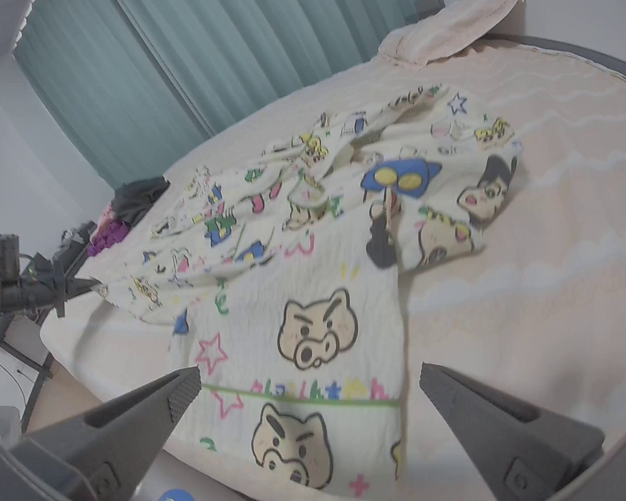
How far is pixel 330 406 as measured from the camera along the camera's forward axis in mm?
91

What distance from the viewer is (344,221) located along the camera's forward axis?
0.144m

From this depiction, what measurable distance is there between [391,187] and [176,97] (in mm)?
2045

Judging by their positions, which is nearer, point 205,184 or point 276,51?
point 205,184

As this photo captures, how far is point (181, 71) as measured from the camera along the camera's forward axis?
4.236 ft

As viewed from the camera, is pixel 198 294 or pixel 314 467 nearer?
pixel 314 467

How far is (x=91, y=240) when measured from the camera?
74.7 cm

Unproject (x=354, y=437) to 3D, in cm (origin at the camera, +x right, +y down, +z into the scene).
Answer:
(1.8, 7.6, 7.9)

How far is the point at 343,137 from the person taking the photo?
0.240 m

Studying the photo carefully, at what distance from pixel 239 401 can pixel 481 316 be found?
131 millimetres

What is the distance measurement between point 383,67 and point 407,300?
848 mm

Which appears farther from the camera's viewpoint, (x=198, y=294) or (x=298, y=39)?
(x=298, y=39)

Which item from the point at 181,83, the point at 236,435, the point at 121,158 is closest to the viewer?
the point at 236,435

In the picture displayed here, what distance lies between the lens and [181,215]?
1.383 feet

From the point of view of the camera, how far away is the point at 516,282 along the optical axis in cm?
9.7

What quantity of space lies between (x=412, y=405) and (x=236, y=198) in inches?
12.10

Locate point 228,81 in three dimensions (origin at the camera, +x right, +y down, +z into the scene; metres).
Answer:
(-0.579, -1.185, 1.356)

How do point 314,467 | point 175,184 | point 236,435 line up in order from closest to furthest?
point 314,467
point 236,435
point 175,184

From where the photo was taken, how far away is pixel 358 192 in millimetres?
156

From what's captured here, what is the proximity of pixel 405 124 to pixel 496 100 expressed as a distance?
0.144 metres

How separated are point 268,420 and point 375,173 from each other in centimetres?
15.8

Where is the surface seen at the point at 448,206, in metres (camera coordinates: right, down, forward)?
(0.083, -0.027, 0.130)

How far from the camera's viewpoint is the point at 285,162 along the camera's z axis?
30.5 centimetres
